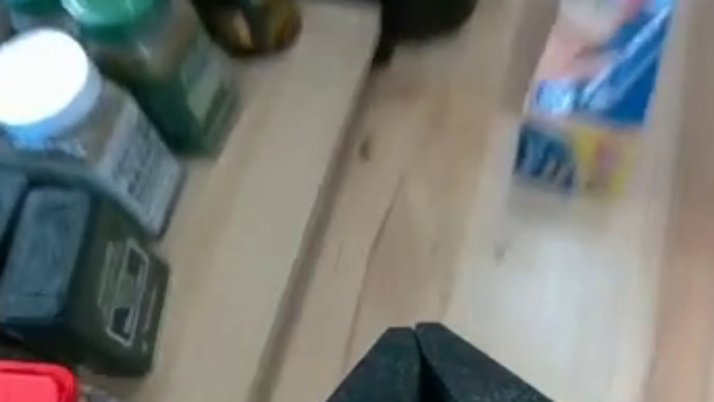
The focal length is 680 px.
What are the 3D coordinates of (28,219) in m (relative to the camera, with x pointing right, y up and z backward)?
(-0.127, -0.007, -0.258)

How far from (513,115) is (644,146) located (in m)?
0.074

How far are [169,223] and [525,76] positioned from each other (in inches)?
8.91

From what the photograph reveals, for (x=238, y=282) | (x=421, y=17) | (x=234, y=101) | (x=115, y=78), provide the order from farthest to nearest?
(x=421, y=17) → (x=234, y=101) → (x=238, y=282) → (x=115, y=78)

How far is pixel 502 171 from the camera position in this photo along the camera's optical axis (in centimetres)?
38.4

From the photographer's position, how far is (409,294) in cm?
35.7

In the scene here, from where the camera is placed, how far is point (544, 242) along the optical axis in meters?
0.360

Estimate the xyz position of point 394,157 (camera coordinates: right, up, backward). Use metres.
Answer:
(0.022, 0.025, -0.399)

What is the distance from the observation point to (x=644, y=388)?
0.318 metres

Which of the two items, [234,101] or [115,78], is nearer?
[115,78]

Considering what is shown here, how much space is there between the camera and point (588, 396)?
12.61 inches

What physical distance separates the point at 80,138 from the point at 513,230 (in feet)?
0.727

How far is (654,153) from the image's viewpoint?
37.6 centimetres

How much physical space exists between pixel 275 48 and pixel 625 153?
0.638 feet

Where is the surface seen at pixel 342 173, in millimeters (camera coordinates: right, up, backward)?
(-9, 15, -398)

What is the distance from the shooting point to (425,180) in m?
0.389

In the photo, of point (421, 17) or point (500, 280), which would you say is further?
point (421, 17)

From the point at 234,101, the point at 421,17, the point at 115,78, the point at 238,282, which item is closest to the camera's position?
the point at 115,78

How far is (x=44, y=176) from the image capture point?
10.76 inches

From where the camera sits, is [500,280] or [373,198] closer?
[500,280]

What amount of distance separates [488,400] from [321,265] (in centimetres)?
29.9

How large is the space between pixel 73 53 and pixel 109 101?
2.4 centimetres

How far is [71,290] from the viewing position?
0.802ft
